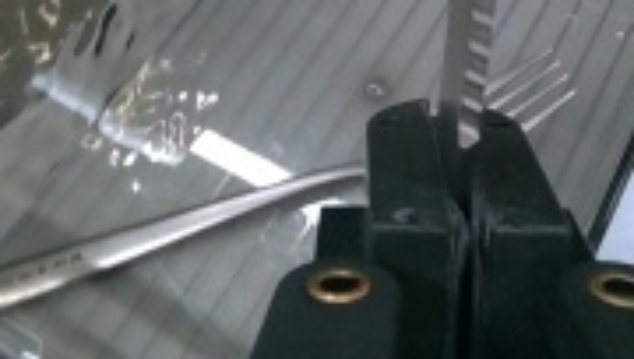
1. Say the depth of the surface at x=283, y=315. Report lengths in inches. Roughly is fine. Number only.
3
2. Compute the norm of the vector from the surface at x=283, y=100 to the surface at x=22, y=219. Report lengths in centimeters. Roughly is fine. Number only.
9
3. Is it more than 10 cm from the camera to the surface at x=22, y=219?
yes
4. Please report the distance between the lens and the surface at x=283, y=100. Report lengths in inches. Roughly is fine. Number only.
10
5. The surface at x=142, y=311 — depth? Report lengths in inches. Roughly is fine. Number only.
9
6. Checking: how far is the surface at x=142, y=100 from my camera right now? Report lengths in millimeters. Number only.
261
